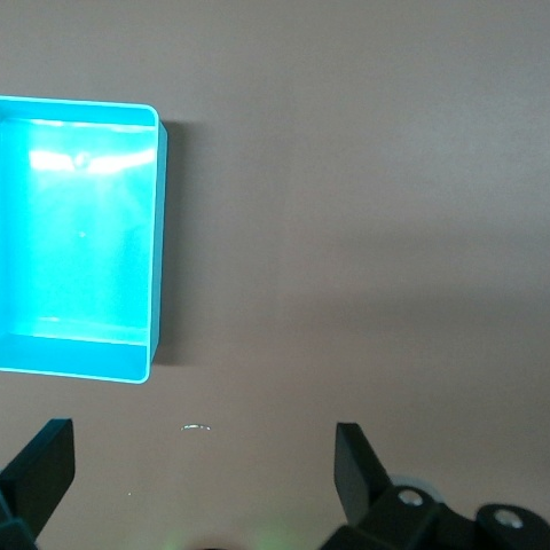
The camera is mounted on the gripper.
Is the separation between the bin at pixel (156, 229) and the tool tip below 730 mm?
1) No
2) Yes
2)
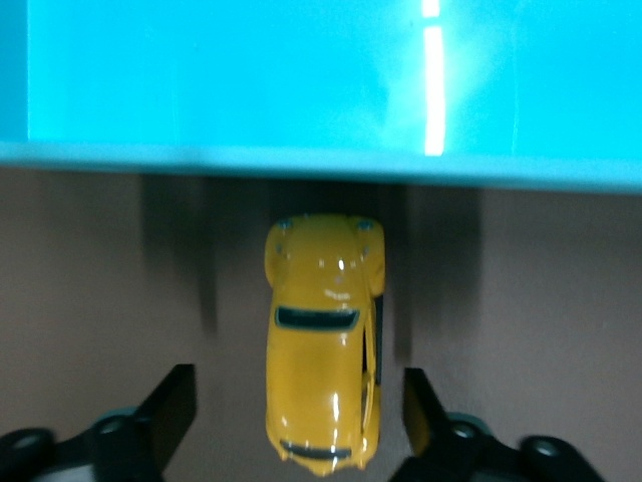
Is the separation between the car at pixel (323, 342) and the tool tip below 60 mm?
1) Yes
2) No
1)
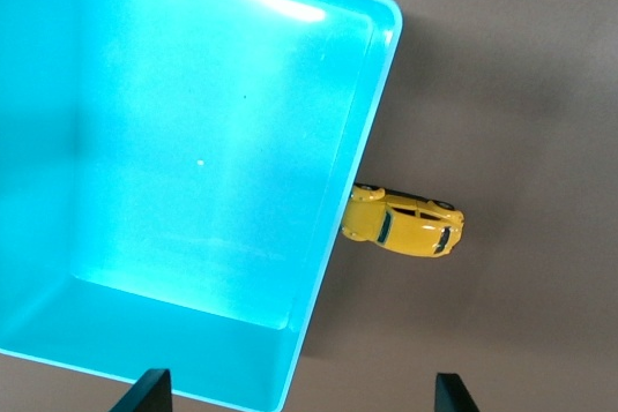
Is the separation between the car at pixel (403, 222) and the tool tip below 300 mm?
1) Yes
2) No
1)
